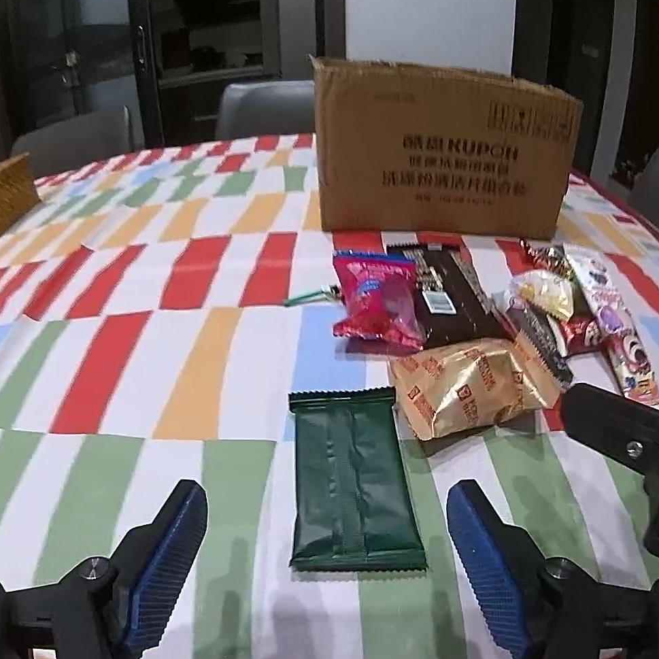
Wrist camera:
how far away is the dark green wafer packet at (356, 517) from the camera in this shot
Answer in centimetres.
Roughly 16.6 cm.
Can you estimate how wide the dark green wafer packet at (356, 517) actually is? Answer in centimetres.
I'd estimate 4.8 cm.
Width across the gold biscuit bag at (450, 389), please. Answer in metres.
About 0.042 m across.
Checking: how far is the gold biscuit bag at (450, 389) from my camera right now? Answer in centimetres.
The camera is 18.7 cm from the gold biscuit bag at (450, 389).
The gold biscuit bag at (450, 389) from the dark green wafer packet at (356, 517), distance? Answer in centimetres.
Looks like 7.2 cm.
